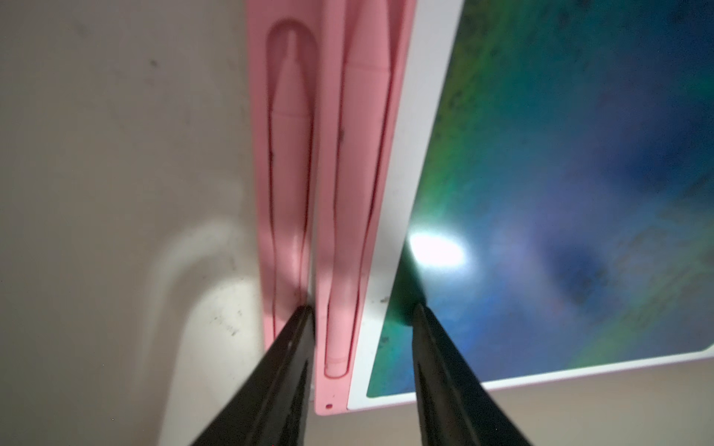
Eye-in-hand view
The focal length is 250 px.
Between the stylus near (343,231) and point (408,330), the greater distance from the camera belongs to point (408,330).
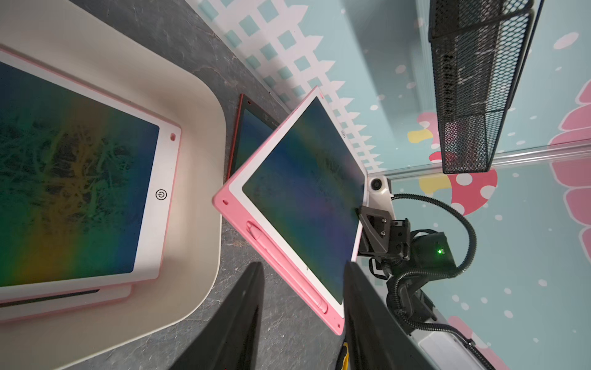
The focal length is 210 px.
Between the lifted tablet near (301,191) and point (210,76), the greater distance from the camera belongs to point (210,76).
